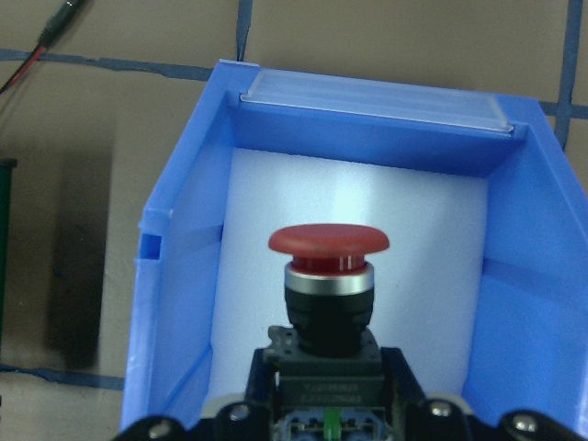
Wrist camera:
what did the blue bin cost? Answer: can't tell from the photo
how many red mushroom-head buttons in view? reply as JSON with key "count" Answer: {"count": 1}
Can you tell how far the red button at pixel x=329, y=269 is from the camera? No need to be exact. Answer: roughly 144 mm
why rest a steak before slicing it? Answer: so it keeps more of its juices
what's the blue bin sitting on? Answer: tan surface with dark blue lines
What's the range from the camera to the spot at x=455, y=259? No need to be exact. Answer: roughly 281 mm
